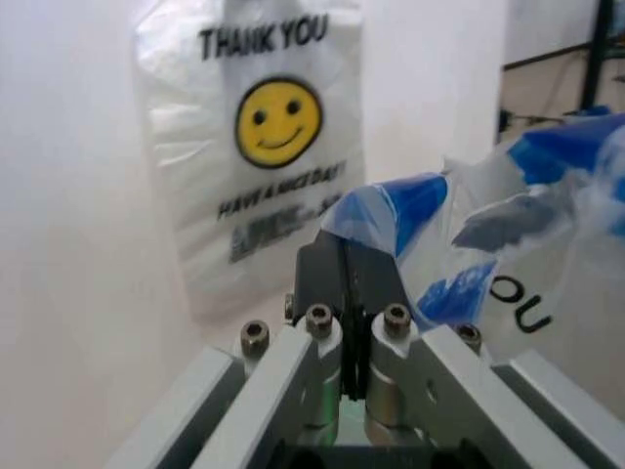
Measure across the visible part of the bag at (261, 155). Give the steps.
Physical span ~ 30.1 cm
Edges: (152, 158), (361, 154)
Span in pixels = sqrt((361 - 152)**2 + (158 - 154)**2) = 209 px
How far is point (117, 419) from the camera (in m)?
0.43
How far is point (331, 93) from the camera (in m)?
0.45
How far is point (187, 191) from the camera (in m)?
0.38
